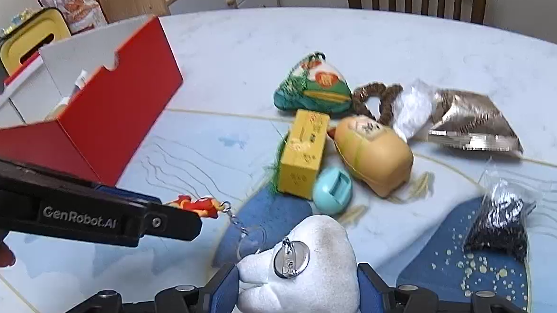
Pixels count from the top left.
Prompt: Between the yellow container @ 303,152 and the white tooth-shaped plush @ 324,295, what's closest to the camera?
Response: white tooth-shaped plush

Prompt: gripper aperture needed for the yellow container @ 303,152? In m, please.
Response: 0.031

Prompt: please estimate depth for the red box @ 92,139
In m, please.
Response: 0.311

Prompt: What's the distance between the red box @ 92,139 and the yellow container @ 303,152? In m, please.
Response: 0.211

